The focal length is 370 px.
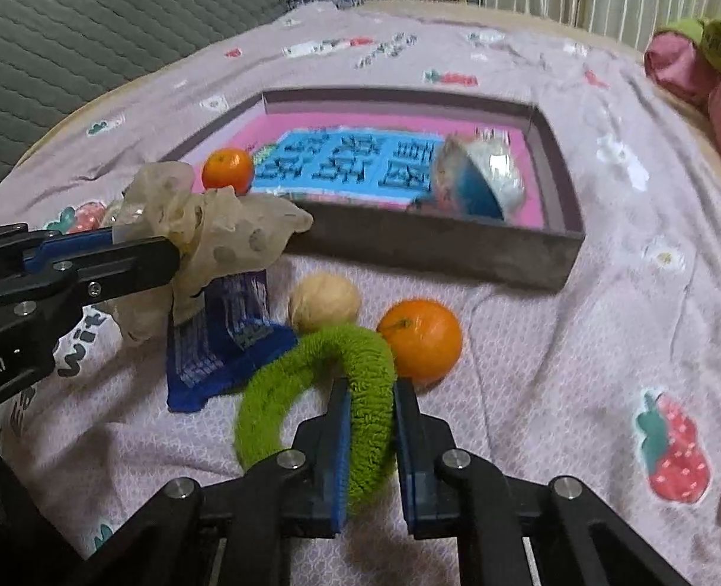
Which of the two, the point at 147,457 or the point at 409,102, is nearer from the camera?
the point at 147,457

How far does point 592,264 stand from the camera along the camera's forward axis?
0.178 m

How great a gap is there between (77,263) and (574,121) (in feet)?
1.509

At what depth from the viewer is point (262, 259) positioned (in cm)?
13.5

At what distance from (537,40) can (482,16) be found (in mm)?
467

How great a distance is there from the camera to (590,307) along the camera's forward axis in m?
0.160

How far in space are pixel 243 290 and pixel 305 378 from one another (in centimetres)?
5.0

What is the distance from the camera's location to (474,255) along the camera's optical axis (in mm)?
177

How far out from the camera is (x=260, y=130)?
0.342 m

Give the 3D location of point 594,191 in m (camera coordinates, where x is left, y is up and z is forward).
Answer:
(-0.180, 0.080, 0.231)

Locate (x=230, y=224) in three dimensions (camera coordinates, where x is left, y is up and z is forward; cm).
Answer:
(4.7, 2.5, 12.5)

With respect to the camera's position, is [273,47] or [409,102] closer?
[409,102]

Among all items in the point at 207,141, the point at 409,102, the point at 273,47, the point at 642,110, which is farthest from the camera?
the point at 273,47

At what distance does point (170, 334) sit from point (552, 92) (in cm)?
52.8

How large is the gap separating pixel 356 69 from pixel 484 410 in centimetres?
50.0

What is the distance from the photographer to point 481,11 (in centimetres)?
101.7

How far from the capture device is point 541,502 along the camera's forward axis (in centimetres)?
6.5

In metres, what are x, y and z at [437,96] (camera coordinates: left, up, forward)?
(-0.076, 0.197, 0.322)

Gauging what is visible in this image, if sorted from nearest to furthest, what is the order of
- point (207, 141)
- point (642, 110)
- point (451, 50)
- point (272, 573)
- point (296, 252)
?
point (272, 573), point (296, 252), point (207, 141), point (642, 110), point (451, 50)

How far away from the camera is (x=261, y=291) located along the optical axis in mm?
171

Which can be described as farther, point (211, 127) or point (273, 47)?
point (273, 47)

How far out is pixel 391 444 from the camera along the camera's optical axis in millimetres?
104

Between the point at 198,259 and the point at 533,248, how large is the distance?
0.492ft
